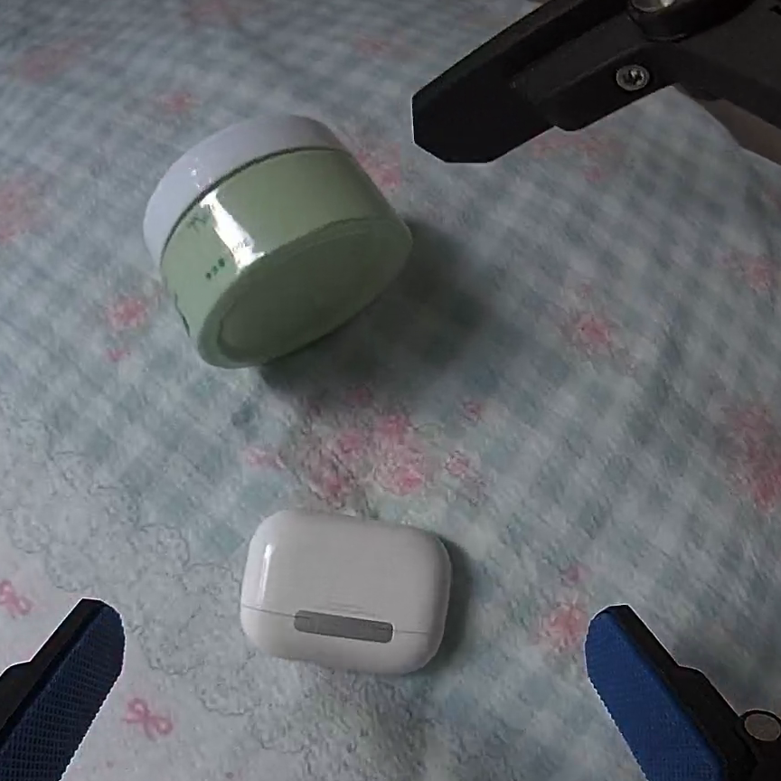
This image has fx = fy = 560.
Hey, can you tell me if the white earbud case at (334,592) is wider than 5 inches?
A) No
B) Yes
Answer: A
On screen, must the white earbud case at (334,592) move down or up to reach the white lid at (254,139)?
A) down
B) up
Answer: B
